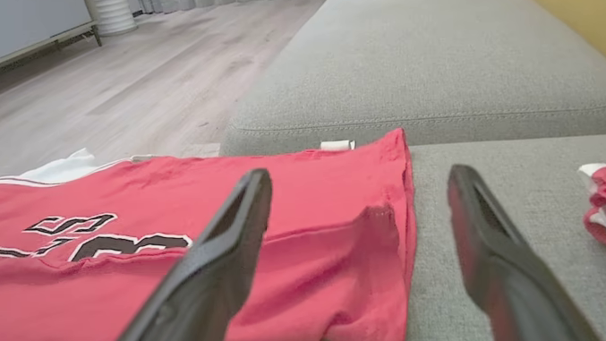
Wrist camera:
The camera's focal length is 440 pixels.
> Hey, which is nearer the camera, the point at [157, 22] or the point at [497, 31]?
point at [497, 31]
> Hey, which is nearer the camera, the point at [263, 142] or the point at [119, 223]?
point at [119, 223]
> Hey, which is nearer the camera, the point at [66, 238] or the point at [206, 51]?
point at [66, 238]
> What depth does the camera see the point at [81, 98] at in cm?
199.5
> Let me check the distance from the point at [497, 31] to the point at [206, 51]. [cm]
194.5
